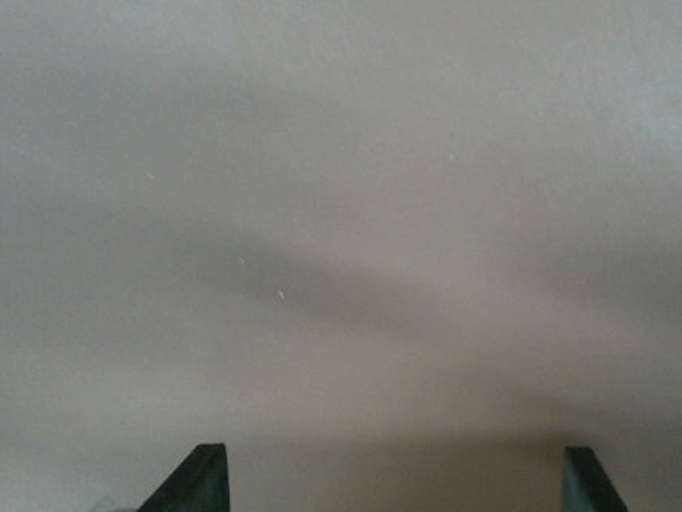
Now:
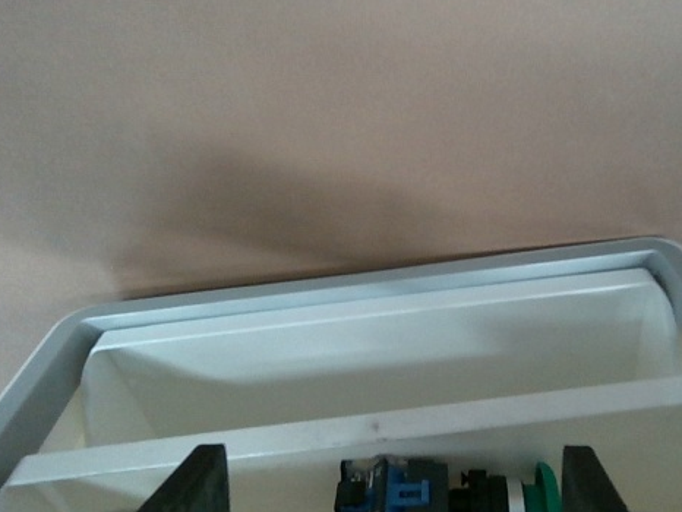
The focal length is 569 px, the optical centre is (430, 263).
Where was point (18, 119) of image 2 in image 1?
hidden
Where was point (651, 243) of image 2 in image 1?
out of view
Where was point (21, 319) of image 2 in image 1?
out of view
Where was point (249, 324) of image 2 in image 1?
out of view
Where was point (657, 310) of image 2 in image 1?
out of view
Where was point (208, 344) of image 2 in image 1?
out of view
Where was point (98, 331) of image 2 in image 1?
out of view
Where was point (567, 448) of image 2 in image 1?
on the gripper
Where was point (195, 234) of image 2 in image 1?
out of view
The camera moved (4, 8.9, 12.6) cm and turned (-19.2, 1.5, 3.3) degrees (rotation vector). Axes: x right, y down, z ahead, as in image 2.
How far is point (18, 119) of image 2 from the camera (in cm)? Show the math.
Same point in image 1: hidden, so can't triangulate
Depth: about 22.1 cm
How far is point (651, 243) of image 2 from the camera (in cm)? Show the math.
Same point in image 1: out of view, so can't triangulate
Depth: about 25.3 cm
